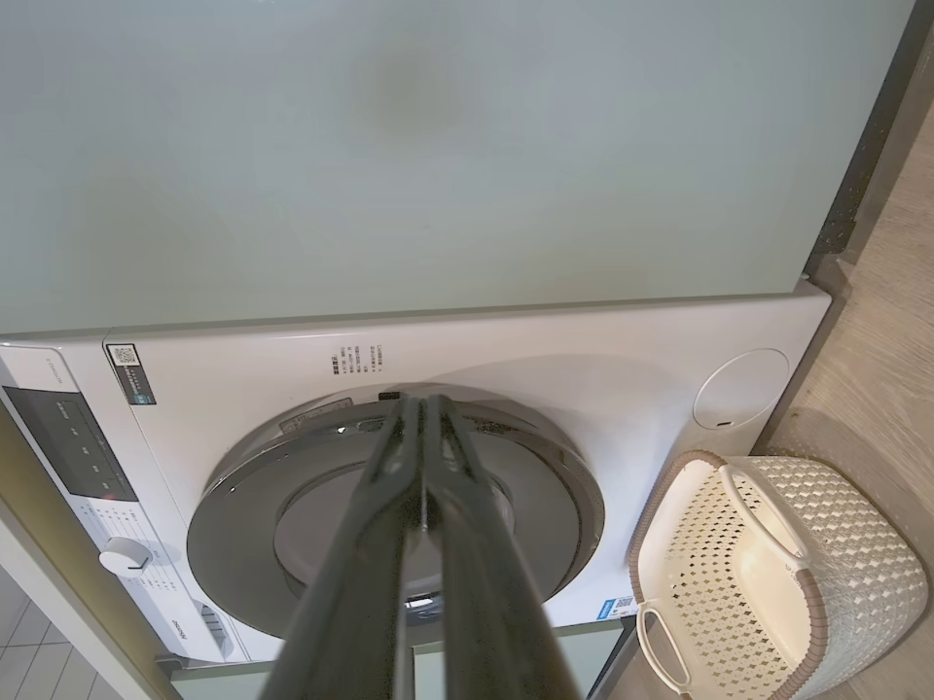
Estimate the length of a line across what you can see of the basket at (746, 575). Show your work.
Actual span ≈ 31.2 cm
Opposite edges: (631, 575), (925, 575)
Apparent span = 925 − 631 = 294 px
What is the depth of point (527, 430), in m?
0.437
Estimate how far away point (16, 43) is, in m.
0.265
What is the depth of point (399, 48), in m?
0.295
